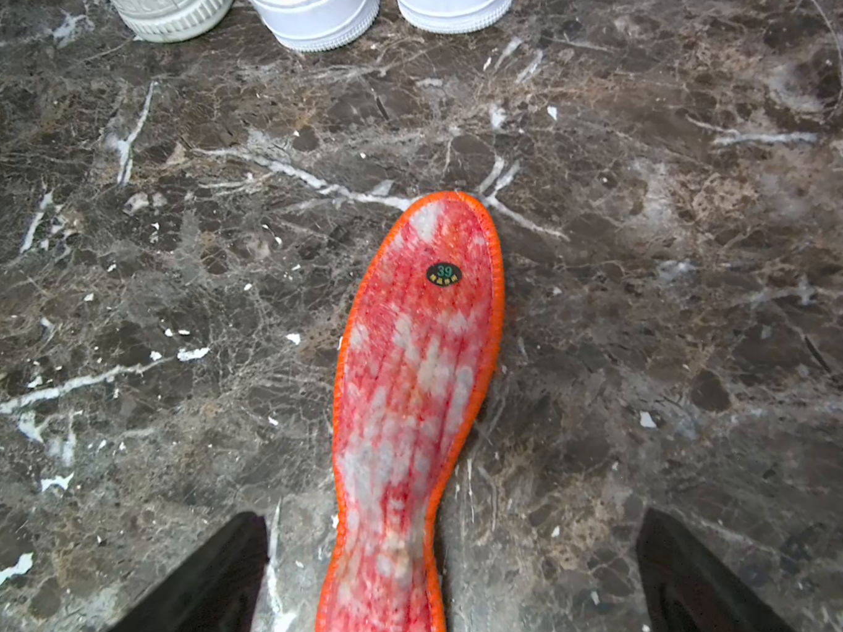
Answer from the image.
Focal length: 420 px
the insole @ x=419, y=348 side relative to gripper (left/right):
left
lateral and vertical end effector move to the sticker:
left by 4 millimetres / up by 3 millimetres
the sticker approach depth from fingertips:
127 millimetres
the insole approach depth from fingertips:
100 millimetres
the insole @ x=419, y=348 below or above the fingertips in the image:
above
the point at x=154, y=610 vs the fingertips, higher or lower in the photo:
lower
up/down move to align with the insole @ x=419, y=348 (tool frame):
down by 20 millimetres
